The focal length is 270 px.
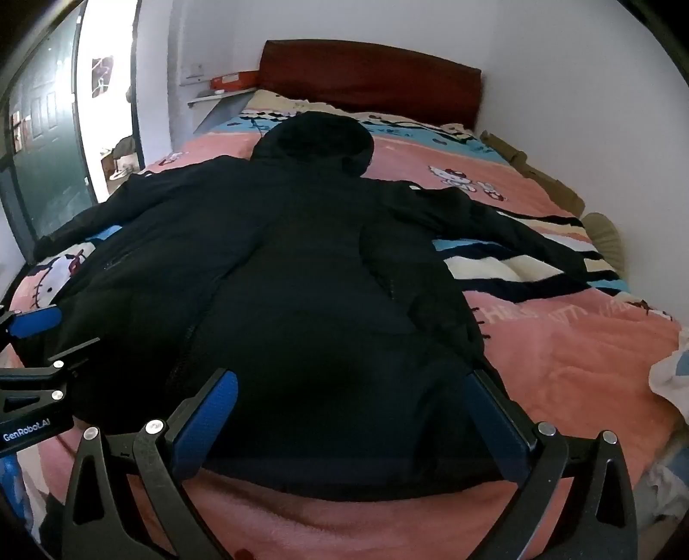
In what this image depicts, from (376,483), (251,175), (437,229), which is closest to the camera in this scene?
(376,483)

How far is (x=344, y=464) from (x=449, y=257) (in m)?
0.324

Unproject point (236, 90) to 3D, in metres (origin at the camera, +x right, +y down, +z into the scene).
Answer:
(-0.715, -1.274, 1.187)

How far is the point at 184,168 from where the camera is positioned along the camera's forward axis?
0.428 metres

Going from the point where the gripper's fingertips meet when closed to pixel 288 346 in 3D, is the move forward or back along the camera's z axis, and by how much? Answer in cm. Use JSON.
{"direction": "forward", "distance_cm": 4.5}

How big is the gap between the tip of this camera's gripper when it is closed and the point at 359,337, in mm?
56

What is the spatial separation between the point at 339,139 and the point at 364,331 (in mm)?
567

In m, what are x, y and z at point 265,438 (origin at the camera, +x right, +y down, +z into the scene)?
(-0.049, 0.084, 0.132)

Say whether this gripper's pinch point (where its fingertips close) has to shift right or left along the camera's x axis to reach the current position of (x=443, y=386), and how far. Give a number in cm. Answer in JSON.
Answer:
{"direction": "right", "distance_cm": 5.9}

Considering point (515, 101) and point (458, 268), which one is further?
point (515, 101)

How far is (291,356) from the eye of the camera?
0.168 metres

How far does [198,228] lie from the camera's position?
303 millimetres

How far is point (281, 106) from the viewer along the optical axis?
1.287 metres

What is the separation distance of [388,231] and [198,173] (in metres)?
0.394

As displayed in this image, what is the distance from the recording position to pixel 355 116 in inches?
51.73

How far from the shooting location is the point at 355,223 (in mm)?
360

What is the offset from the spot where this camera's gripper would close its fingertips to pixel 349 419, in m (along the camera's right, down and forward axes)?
(-0.001, 0.036, 0.011)

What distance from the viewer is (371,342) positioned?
0.597 ft

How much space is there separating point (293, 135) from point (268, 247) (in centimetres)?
41.0

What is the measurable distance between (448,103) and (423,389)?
1.870 m

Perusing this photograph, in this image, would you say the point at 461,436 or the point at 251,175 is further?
the point at 251,175

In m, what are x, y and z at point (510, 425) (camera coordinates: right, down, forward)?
(0.052, 0.042, 0.066)

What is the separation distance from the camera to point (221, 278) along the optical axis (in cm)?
23.5

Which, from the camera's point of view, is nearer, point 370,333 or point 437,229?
point 370,333

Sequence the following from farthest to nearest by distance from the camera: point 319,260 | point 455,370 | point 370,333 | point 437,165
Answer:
point 437,165
point 319,260
point 370,333
point 455,370

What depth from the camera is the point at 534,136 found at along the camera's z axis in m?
0.851

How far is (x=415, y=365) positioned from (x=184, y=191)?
47.5 cm
